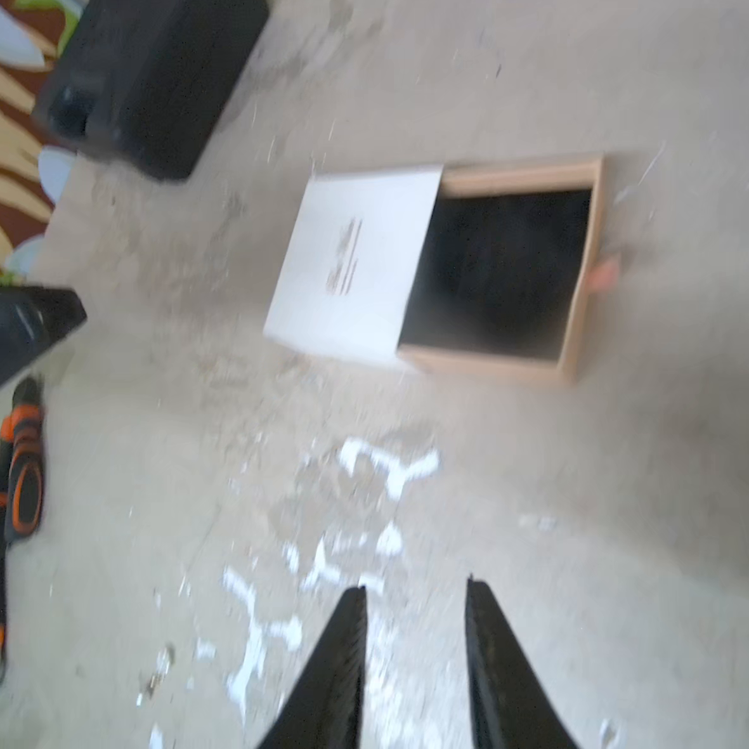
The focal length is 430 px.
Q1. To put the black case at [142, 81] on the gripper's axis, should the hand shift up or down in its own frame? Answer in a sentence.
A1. In the end effector's frame, pointing straight at the black case at [142, 81] requires the gripper to move up.

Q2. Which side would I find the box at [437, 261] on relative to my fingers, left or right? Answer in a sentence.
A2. To grasp the box at [437, 261], the jaws have to slide right.

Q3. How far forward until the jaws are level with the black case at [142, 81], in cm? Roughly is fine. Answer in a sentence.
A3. In the pointing direction, the distance still to close between the jaws and the black case at [142, 81] is 34 cm.

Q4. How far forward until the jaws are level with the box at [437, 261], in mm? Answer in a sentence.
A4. The forward offset of the box at [437, 261] from the gripper's fingertips along the approach axis is 154 mm.

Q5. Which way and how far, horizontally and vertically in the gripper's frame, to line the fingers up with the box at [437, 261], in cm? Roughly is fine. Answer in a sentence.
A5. The alignment correction needed for the box at [437, 261] in the tool frame is 1 cm right and 4 cm up.

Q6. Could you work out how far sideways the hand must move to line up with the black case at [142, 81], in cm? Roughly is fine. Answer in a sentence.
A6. Centering the tool tip on the black case at [142, 81] calls for a sideways translation of 22 cm left.

